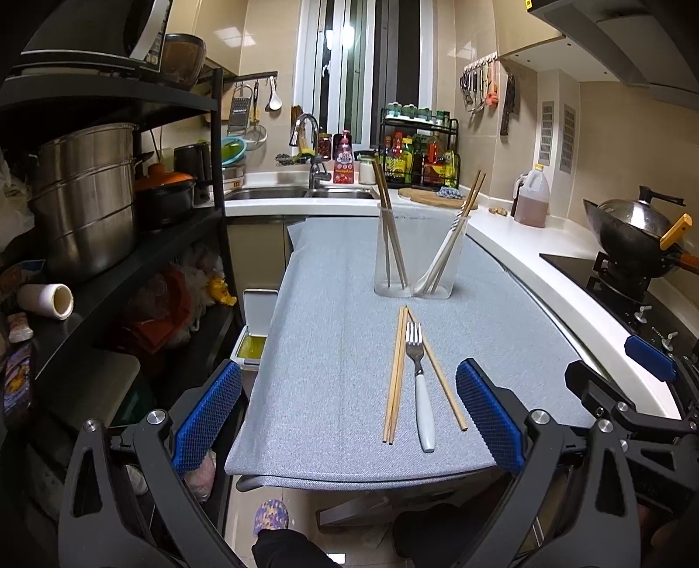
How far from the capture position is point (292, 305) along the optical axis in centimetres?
43.1

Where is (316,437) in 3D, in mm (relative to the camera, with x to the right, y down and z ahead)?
(-32, 146, 226)

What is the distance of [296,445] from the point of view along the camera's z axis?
0.708ft

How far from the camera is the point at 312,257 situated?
0.596 meters

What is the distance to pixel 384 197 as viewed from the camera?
38.9 cm

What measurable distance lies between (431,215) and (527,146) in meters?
0.908

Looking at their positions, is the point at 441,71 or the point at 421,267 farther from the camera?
the point at 441,71

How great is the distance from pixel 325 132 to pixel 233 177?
0.570 metres

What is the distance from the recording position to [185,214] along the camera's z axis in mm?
669

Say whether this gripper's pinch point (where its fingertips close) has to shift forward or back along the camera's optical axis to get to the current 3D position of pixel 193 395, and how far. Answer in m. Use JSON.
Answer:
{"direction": "back", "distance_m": 0.053}

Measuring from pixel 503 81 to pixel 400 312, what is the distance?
1.065 m

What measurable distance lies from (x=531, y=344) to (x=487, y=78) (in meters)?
1.112

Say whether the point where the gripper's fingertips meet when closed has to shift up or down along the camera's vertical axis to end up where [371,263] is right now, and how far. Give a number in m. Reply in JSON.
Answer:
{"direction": "up", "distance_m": 0.080}

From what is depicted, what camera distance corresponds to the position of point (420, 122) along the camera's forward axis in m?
1.118

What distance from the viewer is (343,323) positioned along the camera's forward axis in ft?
1.284

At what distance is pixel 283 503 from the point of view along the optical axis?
26.23 inches

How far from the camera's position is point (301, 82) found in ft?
3.816

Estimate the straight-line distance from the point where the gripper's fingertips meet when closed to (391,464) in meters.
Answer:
0.151

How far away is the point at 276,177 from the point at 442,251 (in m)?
1.172

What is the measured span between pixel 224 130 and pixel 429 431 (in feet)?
5.110

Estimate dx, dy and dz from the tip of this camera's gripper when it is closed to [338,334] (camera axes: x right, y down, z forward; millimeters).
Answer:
(-16, 34, 240)

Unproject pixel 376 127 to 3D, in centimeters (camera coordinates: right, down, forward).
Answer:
(14.5, -87.4, 131.2)

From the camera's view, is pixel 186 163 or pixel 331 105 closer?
pixel 186 163

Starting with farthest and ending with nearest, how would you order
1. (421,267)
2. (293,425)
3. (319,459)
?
(421,267) > (293,425) > (319,459)

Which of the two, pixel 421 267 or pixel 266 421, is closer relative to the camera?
pixel 266 421

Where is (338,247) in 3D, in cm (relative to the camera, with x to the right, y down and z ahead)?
(-2.9, -9.1, 65.2)

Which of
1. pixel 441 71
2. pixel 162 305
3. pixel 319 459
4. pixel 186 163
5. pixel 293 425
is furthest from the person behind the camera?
pixel 441 71
